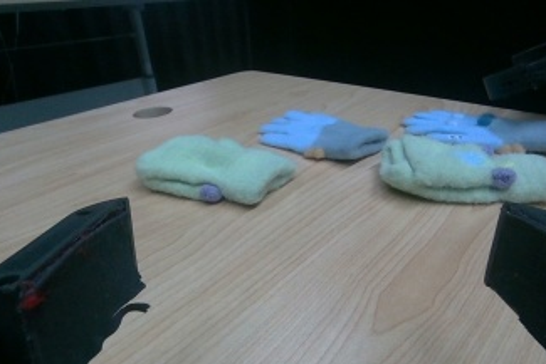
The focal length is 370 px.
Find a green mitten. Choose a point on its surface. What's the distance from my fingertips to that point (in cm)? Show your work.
Where the fingertips would meet: at (308, 225), depth ≈ 11.4 cm
Green mitten: at (202, 168), depth ≈ 27.1 cm
Forward = object depth - fingertip depth = 27.1 - 11.4 = 15.7 cm
Right of the fingertips ≈ -6.5 cm
Down from the fingertips ≈ -3.2 cm
Total distance = √(forward² + right² + down²) = √(15.7² + (-6.5)² + (-3.2)²) = 17.3 cm
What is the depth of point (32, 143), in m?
0.393
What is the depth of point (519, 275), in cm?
8.2
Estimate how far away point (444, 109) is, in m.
0.421
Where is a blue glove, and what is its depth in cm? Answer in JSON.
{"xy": [493, 131], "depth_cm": 33.2}
